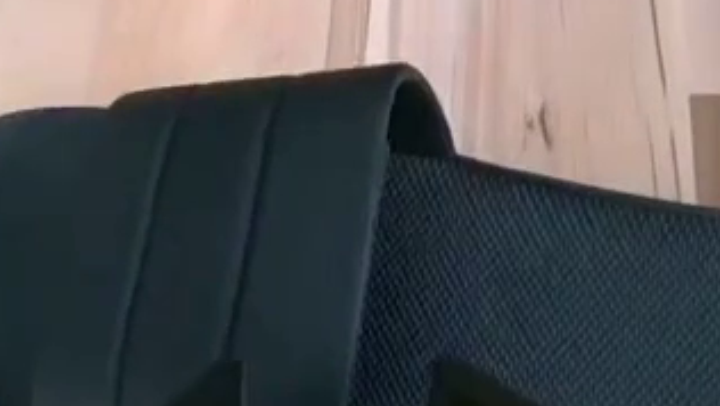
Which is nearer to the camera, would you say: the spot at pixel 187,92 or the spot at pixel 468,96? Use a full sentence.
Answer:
For the spot at pixel 187,92 versus the spot at pixel 468,96, closer to the camera is the spot at pixel 187,92.
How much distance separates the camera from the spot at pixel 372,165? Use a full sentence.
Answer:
From where the picture was taken, the spot at pixel 372,165 is about 14.1 centimeters away.
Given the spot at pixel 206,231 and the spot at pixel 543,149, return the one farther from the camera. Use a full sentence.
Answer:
Measured from the camera, the farther of the spot at pixel 206,231 and the spot at pixel 543,149 is the spot at pixel 543,149.
